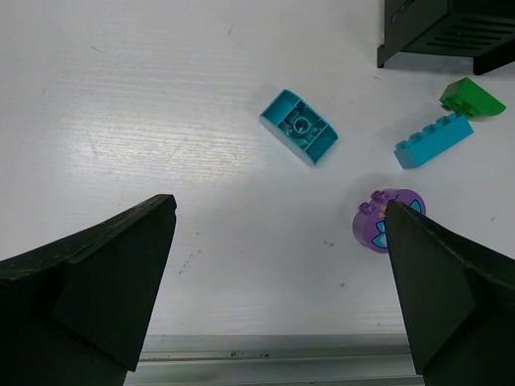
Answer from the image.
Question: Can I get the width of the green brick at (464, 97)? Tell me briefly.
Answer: The green brick at (464, 97): about 26 mm.

